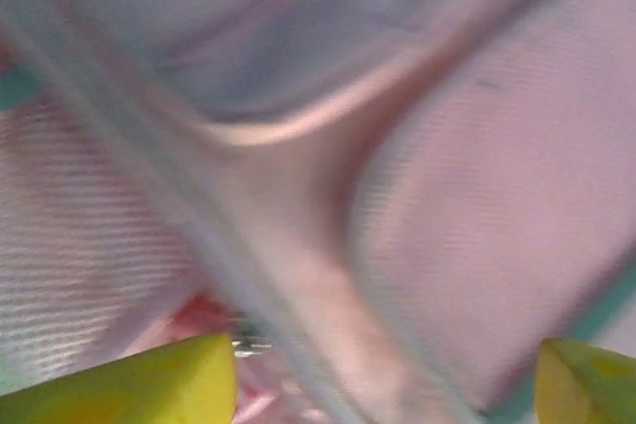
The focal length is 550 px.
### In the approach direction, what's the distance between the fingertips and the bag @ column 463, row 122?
3.8 inches in the pointing direction.

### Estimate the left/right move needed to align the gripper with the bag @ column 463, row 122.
Looks like 1.0 inches to the right.

